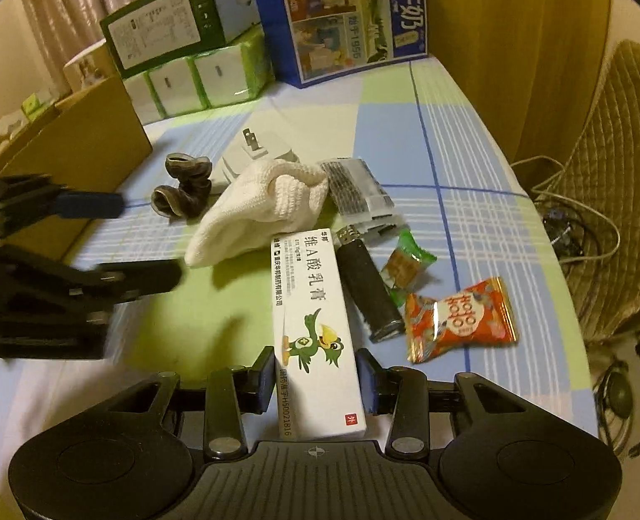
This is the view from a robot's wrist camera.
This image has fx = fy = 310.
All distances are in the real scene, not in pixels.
How far do you reckon the point at <205, 290> is from the point at <59, 328>? No need to be exact. Write numbers in words.
=> thirteen centimetres
What's the distance from my viewpoint to the point at <59, 328>? No need to be exact. Write numbers in words.
=> nine centimetres
How far is the point at <245, 103> from where the picture was taken? No need to be exact. Write numbers in words.
=> forty-two centimetres
Depth to the point at <284, 254>, please. No need to be exact. Write numbers in words.
=> nineteen centimetres
Give me the depth of the point at <243, 308>. No need to be exact. Write numbers in words.
=> twenty centimetres
Depth-wise, the point at <223, 346> or the point at <205, 290>: which comes first?
=> the point at <223, 346>
